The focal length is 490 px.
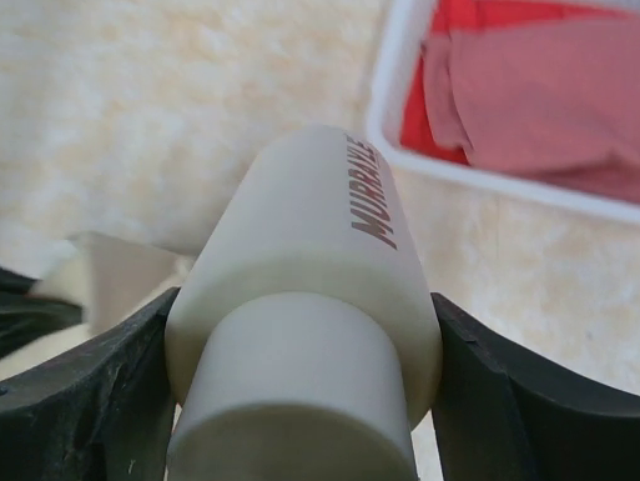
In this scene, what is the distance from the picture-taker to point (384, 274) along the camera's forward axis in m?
0.105

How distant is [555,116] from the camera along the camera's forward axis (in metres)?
0.418

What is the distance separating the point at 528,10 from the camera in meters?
0.482

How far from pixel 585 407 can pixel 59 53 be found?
0.704 metres

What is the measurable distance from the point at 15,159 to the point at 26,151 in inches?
0.67

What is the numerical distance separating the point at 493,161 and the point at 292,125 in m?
0.234

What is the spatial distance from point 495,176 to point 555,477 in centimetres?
36.3

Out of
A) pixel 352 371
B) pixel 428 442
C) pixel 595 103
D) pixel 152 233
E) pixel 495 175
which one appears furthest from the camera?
pixel 152 233

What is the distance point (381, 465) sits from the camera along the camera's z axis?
0.082m

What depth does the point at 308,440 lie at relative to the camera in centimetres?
8.0

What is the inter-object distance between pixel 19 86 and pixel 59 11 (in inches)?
4.33

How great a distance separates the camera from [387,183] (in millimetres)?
160

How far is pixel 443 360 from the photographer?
0.114 m

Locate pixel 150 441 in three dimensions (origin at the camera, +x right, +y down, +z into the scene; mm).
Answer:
(-35, 41, 101)

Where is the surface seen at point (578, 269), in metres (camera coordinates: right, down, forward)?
(0.253, 0.028, 0.476)

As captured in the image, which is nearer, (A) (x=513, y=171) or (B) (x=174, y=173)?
(A) (x=513, y=171)

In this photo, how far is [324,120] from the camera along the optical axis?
539 millimetres

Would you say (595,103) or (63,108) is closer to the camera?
(595,103)

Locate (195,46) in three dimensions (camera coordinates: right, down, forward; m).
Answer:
(-0.150, -0.233, 0.579)

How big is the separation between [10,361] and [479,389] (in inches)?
12.64

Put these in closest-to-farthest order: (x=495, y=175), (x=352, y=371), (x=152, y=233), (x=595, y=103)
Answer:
(x=352, y=371), (x=495, y=175), (x=595, y=103), (x=152, y=233)

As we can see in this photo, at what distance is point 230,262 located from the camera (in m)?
0.105

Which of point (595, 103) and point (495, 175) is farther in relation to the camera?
point (595, 103)
